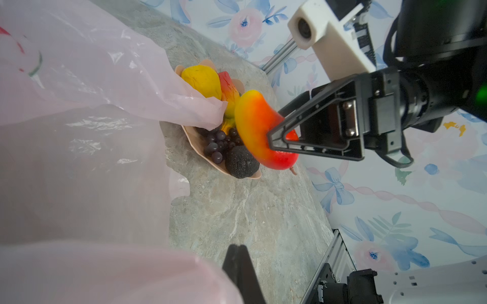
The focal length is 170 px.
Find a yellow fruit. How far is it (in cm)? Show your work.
Pixel: (202, 77)
Endpoints: (188, 67), (221, 92)
Span in the image = √((221 − 188)² + (92 − 67)²) = 41 px
True span ≈ 6.8 cm
Depth = focal length × true span ÷ span in the image = 170 × 6.8 ÷ 41 = 28.2 cm
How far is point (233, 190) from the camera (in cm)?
37.5
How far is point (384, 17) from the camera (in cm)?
55.5
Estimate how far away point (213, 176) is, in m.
0.348
